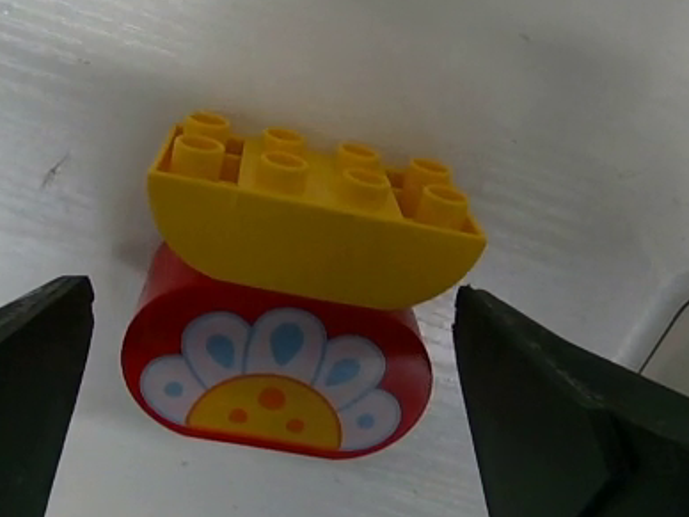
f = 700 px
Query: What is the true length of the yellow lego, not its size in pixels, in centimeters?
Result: It's about 6.2 centimeters long.
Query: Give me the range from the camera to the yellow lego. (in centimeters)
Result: It's about 12.6 centimeters away.
